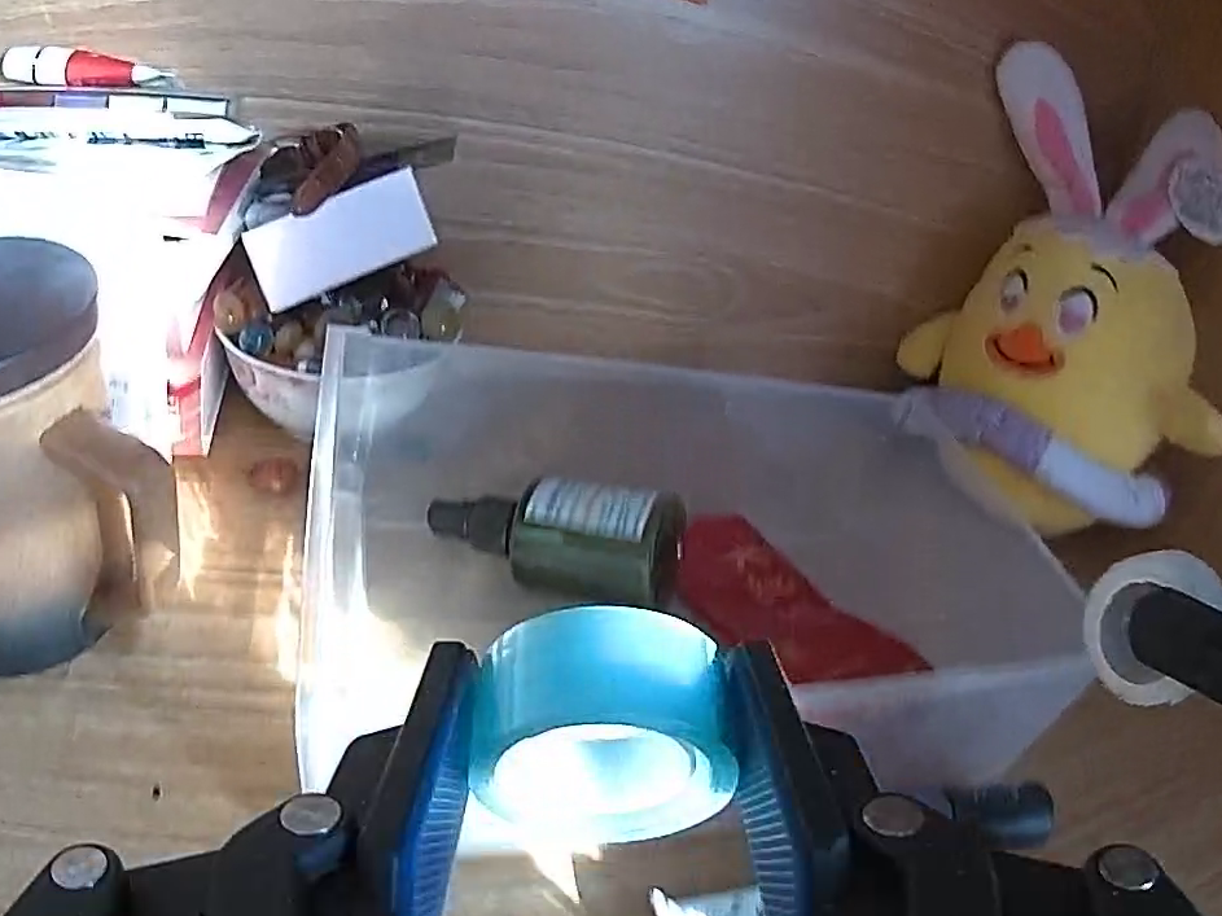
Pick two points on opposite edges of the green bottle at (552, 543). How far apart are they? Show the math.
True span ≈ 3.8 cm
Opposite edges: (545, 588), (563, 479)
Apparent span = √((563 − 545)² + (588 − 479)²) = 110 px
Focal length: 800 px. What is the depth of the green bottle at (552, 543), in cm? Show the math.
Depth = focal length × true span ÷ apparent span = 800 × 3.8 ÷ 110 = 27.6 cm
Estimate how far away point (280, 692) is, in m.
0.230
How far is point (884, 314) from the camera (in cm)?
46.8
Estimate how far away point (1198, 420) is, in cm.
32.0
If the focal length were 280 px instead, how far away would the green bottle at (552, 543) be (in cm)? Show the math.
Depth = focal length × true span ÷ apparent span = 280 × 3.8 ÷ 110 = 9.7 cm
